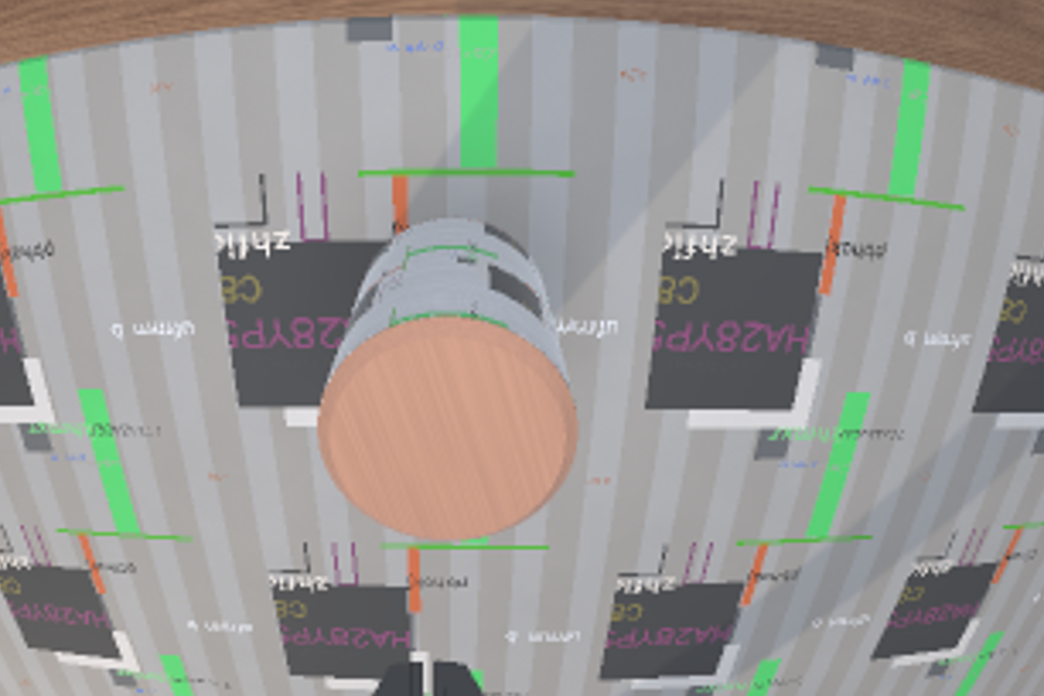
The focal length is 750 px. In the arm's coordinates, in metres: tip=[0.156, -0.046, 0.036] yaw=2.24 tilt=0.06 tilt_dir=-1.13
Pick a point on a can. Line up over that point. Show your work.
Can: at (448, 387)
Where the gripper would land: (441, 444)
Error right in the picture ≈ 0.001 m
Error up in the picture ≈ 0.018 m
Picture right, in the arm's axes = (cos(yaw), sin(yaw)) = (cos(2.24), sin(2.24)) = (-0.620, 0.784)
Picture up, in the arm's axes = (-sin(yaw), cos(yaw)) = (-0.784, -0.620)
Move = error right · picture right + error up · picture up = 0.001 · (-0.620, 0.784) + 0.018 · (-0.784, -0.620) = (-0.015, -0.010) m
Goal = tip + move = (0.156, -0.046) + (-0.015, -0.010) = (0.141, -0.056) m
Length of the move = √((-0.015)² + (-0.010)²) = 0.018 m
Lined up before the move (within 0.02 m)? 0.018 < 0.02, so yes
